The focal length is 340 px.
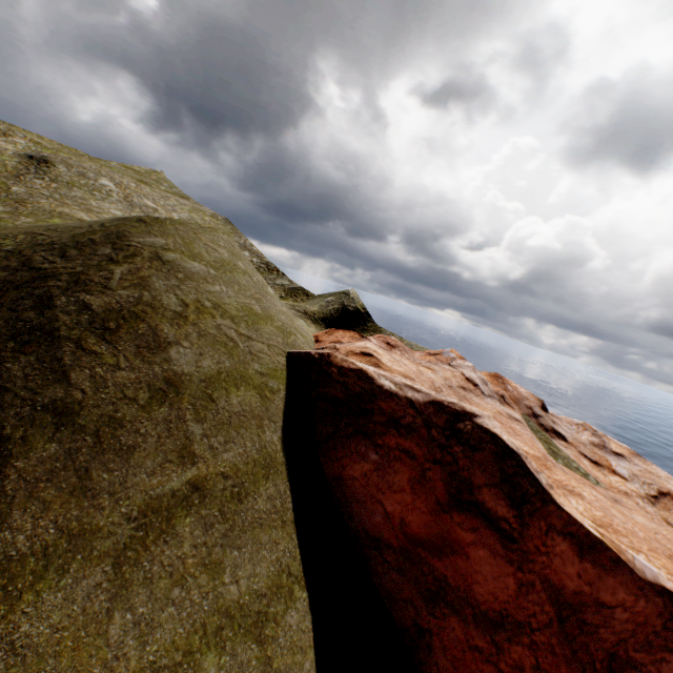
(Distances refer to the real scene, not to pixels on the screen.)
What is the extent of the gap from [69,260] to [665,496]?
139ft

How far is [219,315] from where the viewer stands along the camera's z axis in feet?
51.1

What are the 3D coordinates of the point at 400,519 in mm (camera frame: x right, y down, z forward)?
(2515, 7255, 13305)

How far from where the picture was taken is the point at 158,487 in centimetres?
1035

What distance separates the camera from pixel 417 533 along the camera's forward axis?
516 inches

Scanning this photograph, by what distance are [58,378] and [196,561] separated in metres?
7.13

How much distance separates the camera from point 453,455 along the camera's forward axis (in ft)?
45.2

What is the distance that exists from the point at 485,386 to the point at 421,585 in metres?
16.2

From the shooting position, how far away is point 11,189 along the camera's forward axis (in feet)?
93.1

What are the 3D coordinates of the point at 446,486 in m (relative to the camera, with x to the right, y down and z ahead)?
(4.44, 6.06, 13.61)

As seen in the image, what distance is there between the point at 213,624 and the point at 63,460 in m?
6.21

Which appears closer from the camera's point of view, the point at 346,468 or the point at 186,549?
the point at 186,549

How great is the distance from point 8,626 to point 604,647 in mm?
17263

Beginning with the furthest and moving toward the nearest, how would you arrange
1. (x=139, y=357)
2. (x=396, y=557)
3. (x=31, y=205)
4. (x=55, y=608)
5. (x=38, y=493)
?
(x=31, y=205) → (x=396, y=557) → (x=139, y=357) → (x=38, y=493) → (x=55, y=608)

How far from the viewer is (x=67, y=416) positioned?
33.3 feet

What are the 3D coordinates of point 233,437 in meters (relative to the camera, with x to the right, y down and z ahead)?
(-3.87, 3.83, 12.70)

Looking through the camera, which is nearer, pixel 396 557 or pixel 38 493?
pixel 38 493

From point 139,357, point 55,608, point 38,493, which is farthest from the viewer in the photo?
point 139,357

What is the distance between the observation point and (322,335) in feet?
74.3

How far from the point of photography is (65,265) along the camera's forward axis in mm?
13977

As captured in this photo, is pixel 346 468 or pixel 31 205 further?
pixel 31 205

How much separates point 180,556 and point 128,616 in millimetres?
1617

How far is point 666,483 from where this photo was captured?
28531mm
